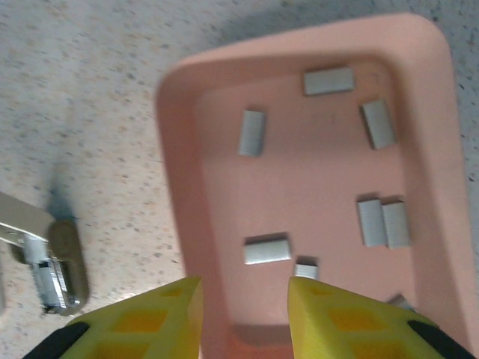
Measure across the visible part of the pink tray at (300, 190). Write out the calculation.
Actual size ~ 12.9 cm
Opposite edges: (174, 213), (464, 181)
Size in the image = sqrt((464 - 174)**2 + (213 - 181)**2) = 292 px
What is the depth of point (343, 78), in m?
0.160
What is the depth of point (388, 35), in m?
0.131
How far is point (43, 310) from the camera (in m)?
0.184
